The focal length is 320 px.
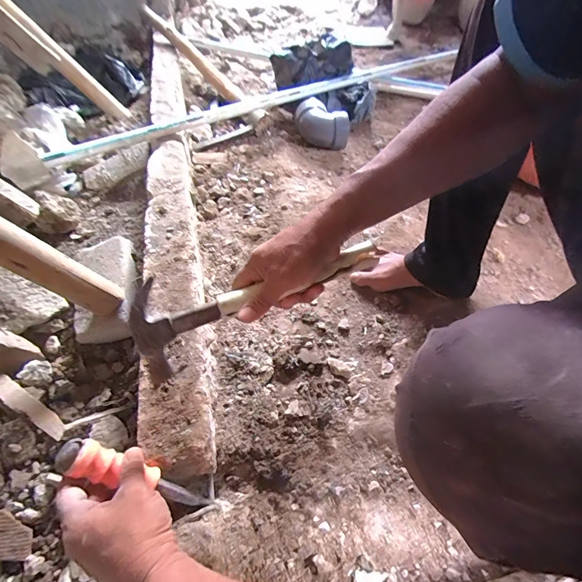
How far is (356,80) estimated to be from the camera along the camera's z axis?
961 millimetres

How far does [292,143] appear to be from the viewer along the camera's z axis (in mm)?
893

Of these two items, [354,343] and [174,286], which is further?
[354,343]

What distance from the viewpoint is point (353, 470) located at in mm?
444

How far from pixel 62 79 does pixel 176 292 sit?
0.795 meters

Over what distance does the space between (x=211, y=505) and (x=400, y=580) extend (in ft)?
0.802

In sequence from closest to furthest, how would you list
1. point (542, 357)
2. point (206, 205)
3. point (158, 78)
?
point (542, 357) → point (206, 205) → point (158, 78)

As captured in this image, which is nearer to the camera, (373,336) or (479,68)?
(479,68)

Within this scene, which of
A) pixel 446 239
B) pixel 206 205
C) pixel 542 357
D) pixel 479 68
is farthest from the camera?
pixel 206 205

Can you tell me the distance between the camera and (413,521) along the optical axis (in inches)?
16.64

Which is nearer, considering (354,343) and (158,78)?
(354,343)

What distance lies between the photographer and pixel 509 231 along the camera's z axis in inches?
29.77

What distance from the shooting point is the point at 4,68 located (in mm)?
1003

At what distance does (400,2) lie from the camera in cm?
120.9

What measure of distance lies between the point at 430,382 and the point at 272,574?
0.336 metres

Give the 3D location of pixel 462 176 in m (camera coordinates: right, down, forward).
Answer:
(0.179, -0.119, 0.335)

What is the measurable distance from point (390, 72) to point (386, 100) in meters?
0.090

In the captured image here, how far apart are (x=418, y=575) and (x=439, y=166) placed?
1.565 feet

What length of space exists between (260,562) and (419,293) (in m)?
0.496

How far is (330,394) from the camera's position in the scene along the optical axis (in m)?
0.510

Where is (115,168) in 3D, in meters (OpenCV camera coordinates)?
(-0.402, -0.281, 0.738)

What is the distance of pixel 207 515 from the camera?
1.224 feet

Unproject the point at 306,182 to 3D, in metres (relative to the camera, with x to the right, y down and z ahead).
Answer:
(0.039, -0.271, 0.805)
